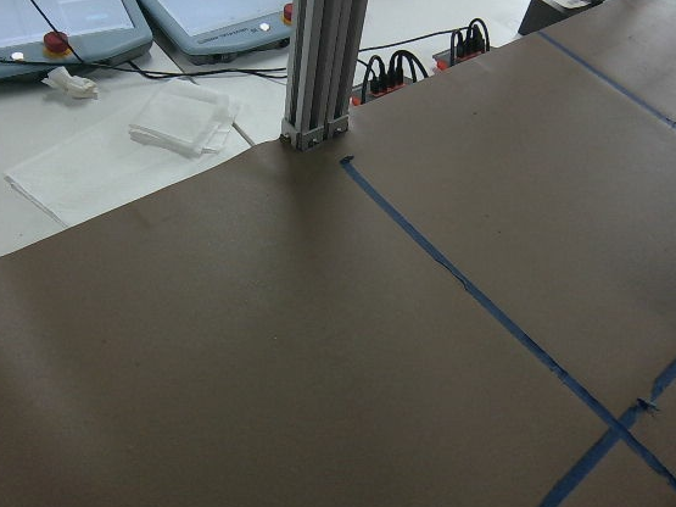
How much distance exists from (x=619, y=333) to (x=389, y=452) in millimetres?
238

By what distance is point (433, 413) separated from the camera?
1.405ft

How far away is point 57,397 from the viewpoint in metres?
0.399

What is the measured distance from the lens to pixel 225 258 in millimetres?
488

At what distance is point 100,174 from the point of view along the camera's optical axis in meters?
0.657

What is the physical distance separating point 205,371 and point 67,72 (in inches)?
19.44

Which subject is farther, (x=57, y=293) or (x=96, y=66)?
(x=96, y=66)

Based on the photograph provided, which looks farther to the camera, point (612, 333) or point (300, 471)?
point (612, 333)

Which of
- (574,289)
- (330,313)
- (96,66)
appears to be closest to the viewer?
(330,313)

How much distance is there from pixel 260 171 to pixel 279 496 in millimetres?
301

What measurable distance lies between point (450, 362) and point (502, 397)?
4.7cm

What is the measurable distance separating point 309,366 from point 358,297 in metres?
0.076

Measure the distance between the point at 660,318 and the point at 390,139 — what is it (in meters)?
0.312

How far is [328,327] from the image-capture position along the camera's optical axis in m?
0.461

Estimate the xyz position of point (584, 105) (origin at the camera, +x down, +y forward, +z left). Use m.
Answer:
(-0.182, 0.694, -0.302)

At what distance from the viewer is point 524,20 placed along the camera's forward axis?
0.952 metres

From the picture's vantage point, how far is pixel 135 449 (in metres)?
0.386

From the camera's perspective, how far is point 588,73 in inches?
29.09

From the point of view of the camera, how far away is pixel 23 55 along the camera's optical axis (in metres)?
0.718

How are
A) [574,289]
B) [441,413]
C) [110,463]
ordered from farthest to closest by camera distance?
[574,289] → [441,413] → [110,463]

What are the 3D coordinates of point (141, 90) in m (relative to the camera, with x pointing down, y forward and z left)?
(-0.218, 0.756, 0.263)

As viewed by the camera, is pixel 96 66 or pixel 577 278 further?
pixel 96 66

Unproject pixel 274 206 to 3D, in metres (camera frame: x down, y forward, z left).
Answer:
(-0.044, 0.530, 0.059)
